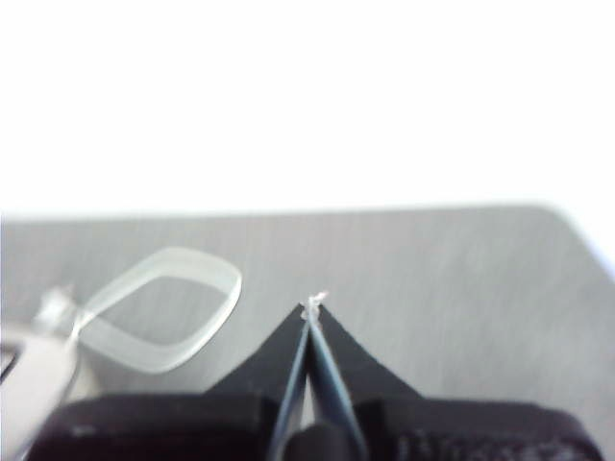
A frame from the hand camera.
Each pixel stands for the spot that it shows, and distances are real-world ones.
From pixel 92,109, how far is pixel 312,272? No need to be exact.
426 mm
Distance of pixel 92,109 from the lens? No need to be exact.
679 mm
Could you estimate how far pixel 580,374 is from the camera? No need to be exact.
495 mm
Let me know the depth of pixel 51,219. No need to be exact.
780 mm
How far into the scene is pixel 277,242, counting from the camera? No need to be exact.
709 mm
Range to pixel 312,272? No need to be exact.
650 mm
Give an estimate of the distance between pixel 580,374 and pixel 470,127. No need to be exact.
380 mm
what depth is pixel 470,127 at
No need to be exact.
682 mm
